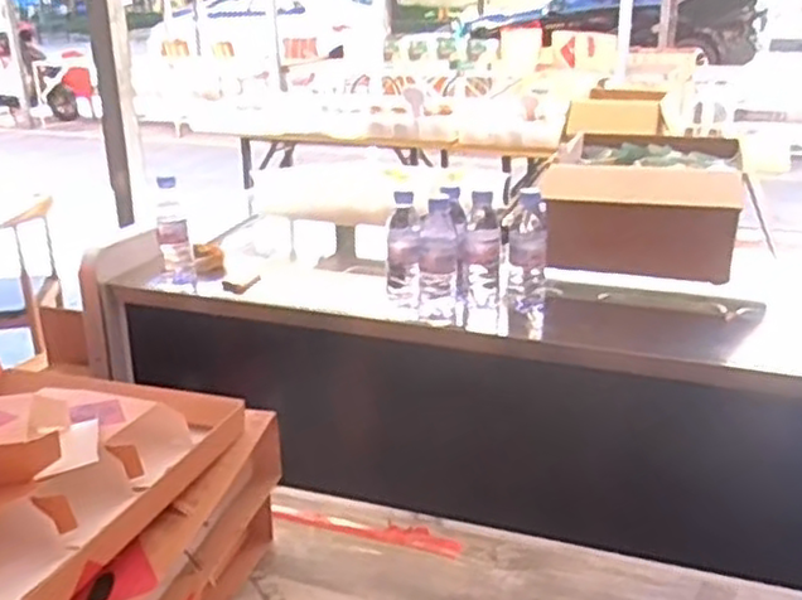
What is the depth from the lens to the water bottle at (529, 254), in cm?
128.6
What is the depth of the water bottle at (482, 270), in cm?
128.6
